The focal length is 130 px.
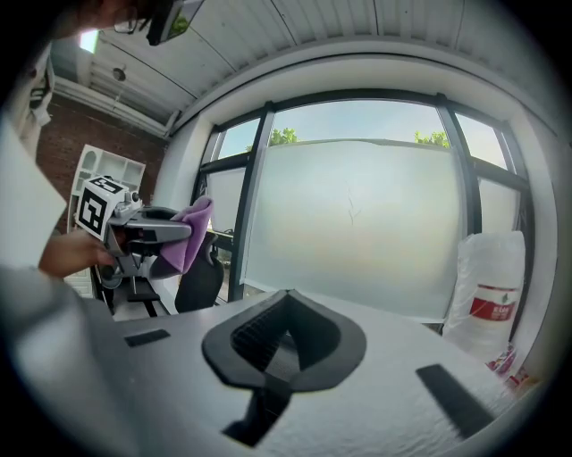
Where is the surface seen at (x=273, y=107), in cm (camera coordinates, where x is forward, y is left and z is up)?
(123.8, 15.5, 130.9)

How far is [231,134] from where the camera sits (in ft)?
5.224

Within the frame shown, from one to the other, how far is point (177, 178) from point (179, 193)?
0.571 feet

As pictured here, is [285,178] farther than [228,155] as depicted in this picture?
No

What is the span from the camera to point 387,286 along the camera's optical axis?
2.371 feet

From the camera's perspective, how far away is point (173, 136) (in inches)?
70.63

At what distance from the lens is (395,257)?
725 mm

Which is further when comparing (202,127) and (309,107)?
(202,127)

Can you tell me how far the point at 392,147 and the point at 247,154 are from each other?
1274 millimetres

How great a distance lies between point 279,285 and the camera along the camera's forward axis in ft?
3.373

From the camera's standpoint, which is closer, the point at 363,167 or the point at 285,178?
the point at 363,167

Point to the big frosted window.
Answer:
(358, 233)

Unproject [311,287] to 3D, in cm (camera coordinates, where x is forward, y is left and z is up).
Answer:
(92.5, -17.4, -47.2)

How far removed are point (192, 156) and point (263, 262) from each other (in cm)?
160.6

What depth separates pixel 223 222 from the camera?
1440mm

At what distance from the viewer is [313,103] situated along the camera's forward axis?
1088 mm

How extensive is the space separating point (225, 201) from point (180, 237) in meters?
1.413

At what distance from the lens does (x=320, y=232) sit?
3.104ft
